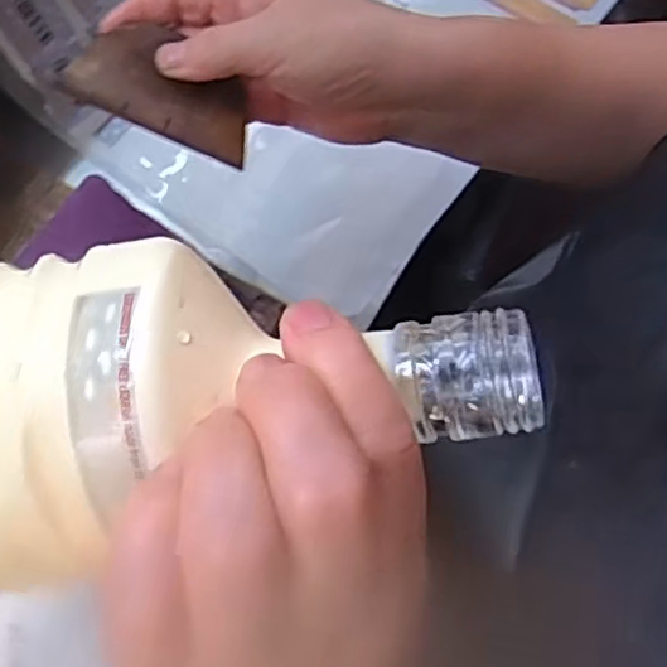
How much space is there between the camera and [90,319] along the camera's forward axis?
0.192 m

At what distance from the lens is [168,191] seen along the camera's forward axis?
0.489 m

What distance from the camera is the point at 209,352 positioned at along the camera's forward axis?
19.3 centimetres

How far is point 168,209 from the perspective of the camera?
49.3cm

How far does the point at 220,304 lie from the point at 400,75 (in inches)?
6.92

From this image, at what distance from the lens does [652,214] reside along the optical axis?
316mm

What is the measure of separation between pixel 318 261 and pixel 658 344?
251 mm

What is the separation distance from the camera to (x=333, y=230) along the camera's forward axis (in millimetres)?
486

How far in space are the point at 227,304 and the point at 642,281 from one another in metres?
0.162

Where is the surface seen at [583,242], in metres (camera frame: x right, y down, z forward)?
(0.099, -0.039, 0.333)

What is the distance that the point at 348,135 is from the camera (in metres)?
0.365

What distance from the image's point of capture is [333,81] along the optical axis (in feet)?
1.073

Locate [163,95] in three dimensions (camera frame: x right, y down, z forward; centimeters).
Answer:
(-7.9, -11.0, 33.9)

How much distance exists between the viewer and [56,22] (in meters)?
0.478

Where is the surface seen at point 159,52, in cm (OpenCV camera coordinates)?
(-8.1, -13.0, 34.0)
